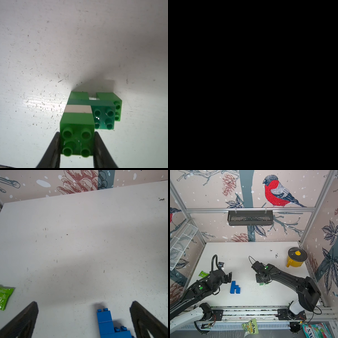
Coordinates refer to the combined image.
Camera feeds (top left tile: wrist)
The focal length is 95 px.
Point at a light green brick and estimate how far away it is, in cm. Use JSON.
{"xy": [78, 122], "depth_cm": 8.6}
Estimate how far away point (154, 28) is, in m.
0.15
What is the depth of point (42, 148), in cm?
20.2
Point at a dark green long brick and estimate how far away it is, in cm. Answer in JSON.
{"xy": [103, 116], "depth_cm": 12.3}
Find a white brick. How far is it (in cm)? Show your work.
Location: (78, 108)
Edges: (64, 108), (91, 109)
Size in the image = sqrt((91 - 64)**2 + (109 - 108)**2) = 27 px
Actual size ~ 3.1 cm
Depth = focal length * actual size / size in the image = 95 * 3.1 / 27 = 10.9 cm
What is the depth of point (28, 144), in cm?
20.1
